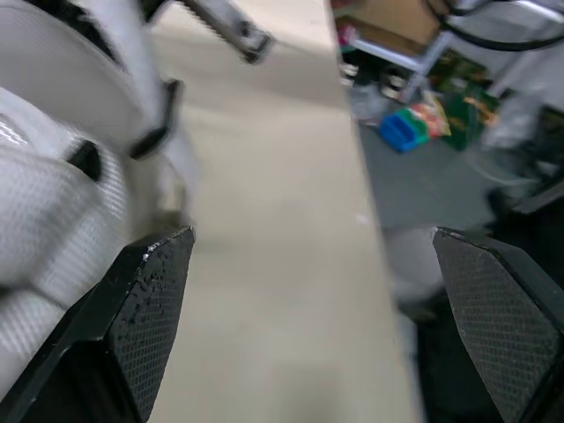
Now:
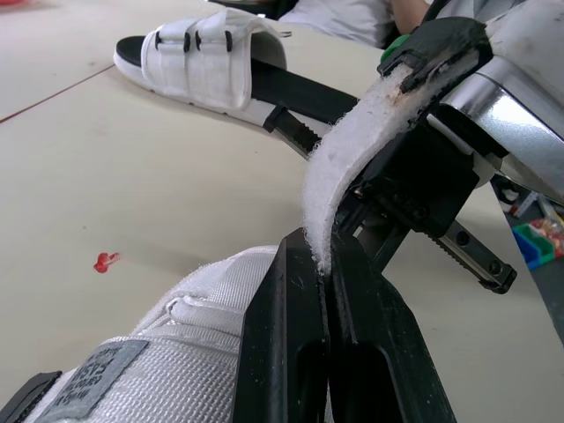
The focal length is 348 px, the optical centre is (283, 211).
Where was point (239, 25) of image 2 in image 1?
out of view
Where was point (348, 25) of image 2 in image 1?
out of view
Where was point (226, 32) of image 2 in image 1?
out of view
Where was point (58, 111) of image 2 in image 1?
out of view
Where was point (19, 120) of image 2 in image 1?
out of view
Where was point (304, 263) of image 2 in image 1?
on the gripper
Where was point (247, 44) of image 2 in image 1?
out of view
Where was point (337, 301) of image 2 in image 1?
on the gripper
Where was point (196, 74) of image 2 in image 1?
out of view
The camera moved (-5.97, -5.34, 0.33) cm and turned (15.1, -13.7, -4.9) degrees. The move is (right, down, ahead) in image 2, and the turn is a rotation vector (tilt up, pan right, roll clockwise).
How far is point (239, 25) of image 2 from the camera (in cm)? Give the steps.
Same point in image 1: out of view, so can't triangulate
Depth by eye ≈ 28.0 cm
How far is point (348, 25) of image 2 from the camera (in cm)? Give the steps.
Same point in image 1: out of view, so can't triangulate
Depth by eye ≈ 104.4 cm
